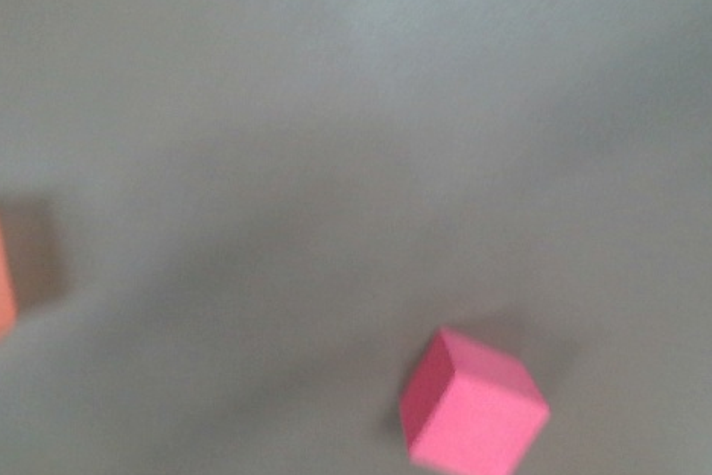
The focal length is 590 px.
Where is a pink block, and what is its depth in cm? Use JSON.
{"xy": [473, 408], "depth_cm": 32.8}
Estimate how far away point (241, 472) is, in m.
0.40
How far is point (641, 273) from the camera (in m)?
0.37
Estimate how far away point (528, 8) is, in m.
0.31
